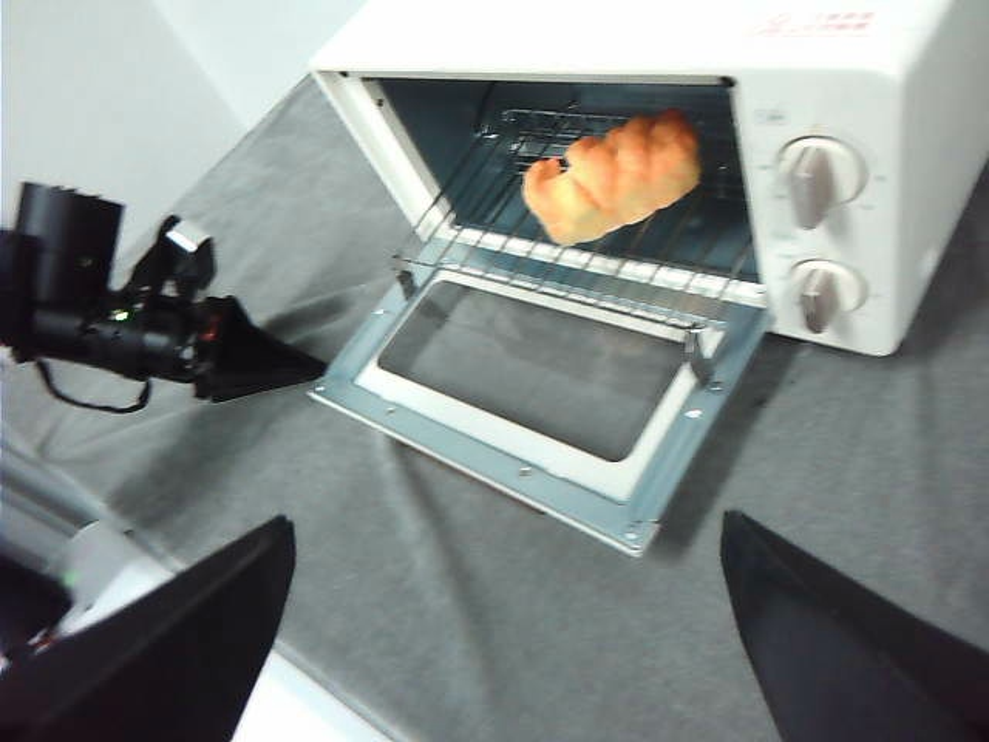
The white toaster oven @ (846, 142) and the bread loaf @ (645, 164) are 134 mm apart.
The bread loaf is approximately 55 mm in width.
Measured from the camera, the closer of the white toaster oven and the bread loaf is the white toaster oven.
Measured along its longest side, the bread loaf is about 105 mm.
